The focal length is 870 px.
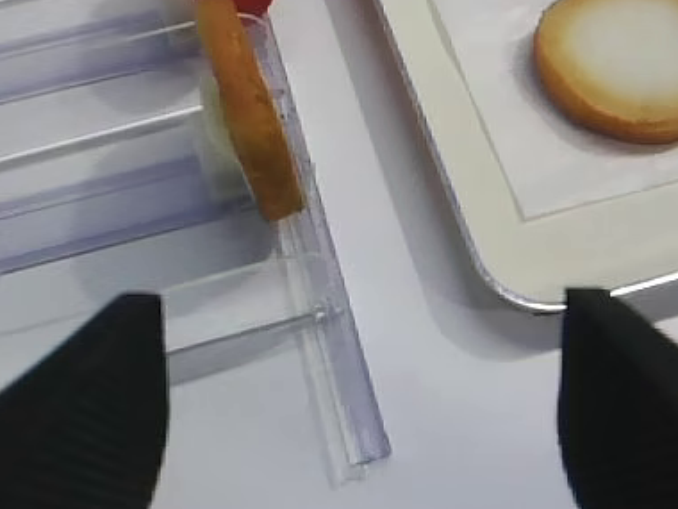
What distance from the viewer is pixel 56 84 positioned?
444 millimetres

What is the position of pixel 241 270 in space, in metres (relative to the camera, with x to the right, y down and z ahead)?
(-0.043, 0.007, 0.391)

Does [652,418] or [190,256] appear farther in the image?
[190,256]

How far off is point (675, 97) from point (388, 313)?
6.49 inches

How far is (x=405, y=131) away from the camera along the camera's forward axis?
41.8 cm

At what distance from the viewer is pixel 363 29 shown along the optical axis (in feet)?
1.47

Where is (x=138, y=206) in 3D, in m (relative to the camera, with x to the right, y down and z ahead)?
(-0.093, -0.023, 0.409)

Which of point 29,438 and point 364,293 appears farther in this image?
point 364,293

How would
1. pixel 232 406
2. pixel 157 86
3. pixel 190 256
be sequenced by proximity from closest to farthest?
pixel 232 406 < pixel 190 256 < pixel 157 86

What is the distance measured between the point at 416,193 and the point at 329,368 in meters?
0.09

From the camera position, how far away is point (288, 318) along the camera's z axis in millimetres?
380

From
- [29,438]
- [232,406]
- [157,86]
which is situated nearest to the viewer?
[29,438]

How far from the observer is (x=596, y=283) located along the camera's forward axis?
1.227ft

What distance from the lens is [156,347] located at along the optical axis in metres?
0.12

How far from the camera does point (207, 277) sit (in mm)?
391

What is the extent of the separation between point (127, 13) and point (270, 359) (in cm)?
21.3

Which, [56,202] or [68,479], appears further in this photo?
[56,202]

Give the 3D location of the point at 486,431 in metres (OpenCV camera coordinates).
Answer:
(0.058, 0.069, 0.353)

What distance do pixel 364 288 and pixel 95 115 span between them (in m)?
0.17

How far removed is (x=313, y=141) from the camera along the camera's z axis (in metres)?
0.42

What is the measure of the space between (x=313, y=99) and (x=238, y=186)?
66 millimetres

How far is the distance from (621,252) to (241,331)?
0.17 m

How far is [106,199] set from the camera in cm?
41.2
